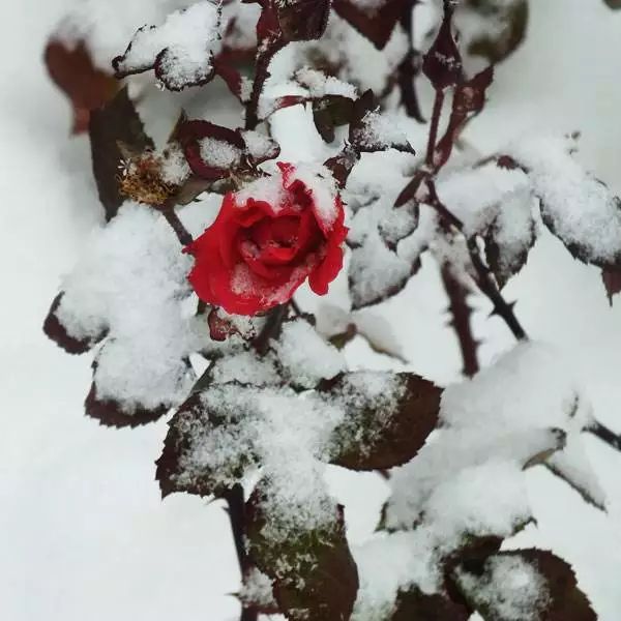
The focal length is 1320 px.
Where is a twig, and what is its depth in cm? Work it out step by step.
Pixel: (461, 320)
Endpoints: (447, 263), (474, 374)
Size in pixels = sqrt((474 - 447)^2 + (374 - 263)^2) = 114 px
Real size ≈ 6.3 cm
Depth = focal length * real size / size in pixels = 1320 * 6.3 / 114 = 72.9 cm
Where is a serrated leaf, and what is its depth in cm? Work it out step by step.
Pixel: (114, 146)
Endpoints: (106, 218), (122, 88)
Size in pixels = sqrt((122 - 106)^2 + (218 - 88)^2) = 131 px
Real size ≈ 5.7 cm
Depth = focal length * real size / size in pixels = 1320 * 5.7 / 131 = 57.4 cm
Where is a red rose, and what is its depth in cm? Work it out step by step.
Pixel: (270, 244)
Endpoints: (196, 292), (338, 199)
Size in pixels = sqrt((338 - 196)^2 + (292 - 199)^2) = 170 px
Real size ≈ 6.0 cm
Depth = focal length * real size / size in pixels = 1320 * 6.0 / 170 = 46.6 cm
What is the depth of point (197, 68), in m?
0.49
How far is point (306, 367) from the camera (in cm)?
55.3
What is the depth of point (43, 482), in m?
0.80
